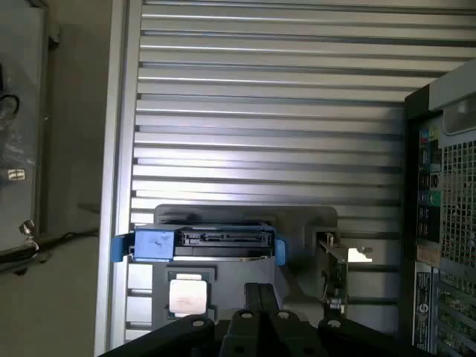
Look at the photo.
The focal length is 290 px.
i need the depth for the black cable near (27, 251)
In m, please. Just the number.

0.416

